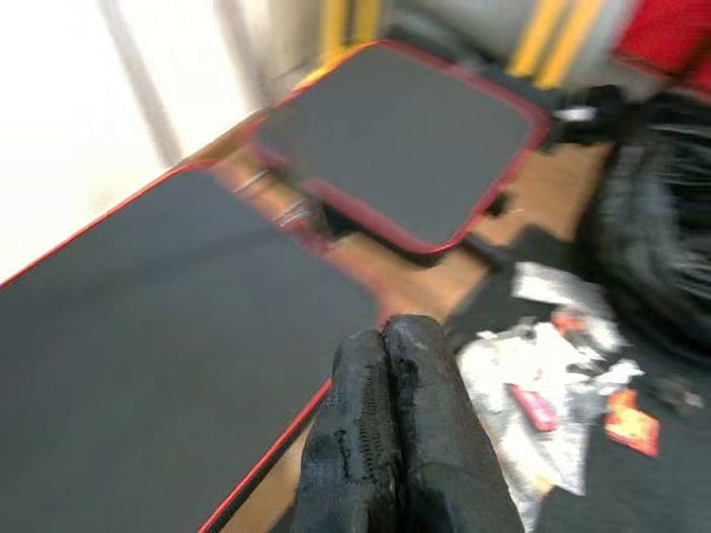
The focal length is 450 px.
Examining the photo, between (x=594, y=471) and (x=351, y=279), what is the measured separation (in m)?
0.663

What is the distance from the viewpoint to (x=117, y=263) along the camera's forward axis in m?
0.428

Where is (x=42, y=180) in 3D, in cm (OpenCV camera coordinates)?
(-57.4, -15.6, 81.0)

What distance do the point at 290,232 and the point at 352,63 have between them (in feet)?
1.057

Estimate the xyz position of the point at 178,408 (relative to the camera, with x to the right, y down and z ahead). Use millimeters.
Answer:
(-144, 112, 356)

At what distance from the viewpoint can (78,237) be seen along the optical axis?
1.455 feet

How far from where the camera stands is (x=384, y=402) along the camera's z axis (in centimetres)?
7.4

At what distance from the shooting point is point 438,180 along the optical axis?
1.711 ft

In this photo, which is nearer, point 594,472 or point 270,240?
point 270,240

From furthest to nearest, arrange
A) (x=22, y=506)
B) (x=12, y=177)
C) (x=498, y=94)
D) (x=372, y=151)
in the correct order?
1. (x=12, y=177)
2. (x=498, y=94)
3. (x=372, y=151)
4. (x=22, y=506)

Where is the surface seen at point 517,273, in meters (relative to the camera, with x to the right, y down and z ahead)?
(0.360, 0.016, 1.039)

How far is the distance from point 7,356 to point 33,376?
0.032 metres

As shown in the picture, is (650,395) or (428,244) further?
(650,395)

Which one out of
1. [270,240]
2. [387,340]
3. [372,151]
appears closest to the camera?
[387,340]

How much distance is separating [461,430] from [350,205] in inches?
17.32

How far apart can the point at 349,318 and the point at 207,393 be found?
5.35 inches

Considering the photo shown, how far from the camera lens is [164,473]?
0.329 meters

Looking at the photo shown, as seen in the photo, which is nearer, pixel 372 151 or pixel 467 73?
pixel 372 151

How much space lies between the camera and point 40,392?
35.5cm

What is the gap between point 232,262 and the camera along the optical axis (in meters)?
0.437

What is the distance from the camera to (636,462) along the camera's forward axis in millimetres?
820

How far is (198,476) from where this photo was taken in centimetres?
33.0

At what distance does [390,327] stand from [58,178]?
951 mm
